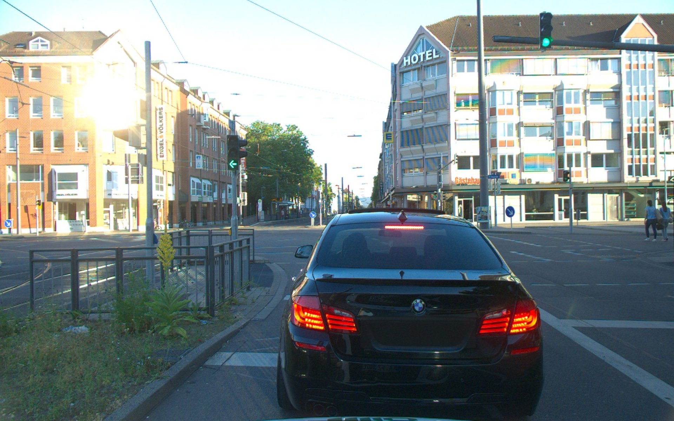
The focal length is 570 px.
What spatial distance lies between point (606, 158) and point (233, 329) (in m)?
61.0

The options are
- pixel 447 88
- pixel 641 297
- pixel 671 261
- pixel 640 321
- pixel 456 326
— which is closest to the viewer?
pixel 456 326

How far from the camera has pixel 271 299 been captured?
9.30m

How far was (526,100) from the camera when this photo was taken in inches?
2235

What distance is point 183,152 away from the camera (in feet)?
246

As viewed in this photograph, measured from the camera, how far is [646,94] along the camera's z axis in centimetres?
5682

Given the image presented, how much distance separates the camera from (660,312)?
8421mm

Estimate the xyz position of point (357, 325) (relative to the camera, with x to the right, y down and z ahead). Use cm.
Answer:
(9, 68, 342)

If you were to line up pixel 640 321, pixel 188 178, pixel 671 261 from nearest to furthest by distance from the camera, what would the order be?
pixel 640 321 < pixel 671 261 < pixel 188 178

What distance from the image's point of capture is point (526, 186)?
56.0 meters

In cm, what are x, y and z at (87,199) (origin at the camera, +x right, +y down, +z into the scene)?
(-2557, -77, 5684)

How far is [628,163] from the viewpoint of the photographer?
56.7m

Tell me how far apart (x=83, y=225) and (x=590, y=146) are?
5242cm

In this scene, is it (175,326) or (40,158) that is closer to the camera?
(175,326)

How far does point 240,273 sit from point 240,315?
170 cm

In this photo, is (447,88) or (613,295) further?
(447,88)

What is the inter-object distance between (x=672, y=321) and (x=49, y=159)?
59.8 m

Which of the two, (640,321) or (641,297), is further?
(641,297)

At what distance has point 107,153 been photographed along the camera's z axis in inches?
2268

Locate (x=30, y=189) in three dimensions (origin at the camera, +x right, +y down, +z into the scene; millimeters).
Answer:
(-31123, -1671, 56542)

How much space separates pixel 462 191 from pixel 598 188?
13856 millimetres

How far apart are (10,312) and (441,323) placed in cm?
659

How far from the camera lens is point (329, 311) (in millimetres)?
3419
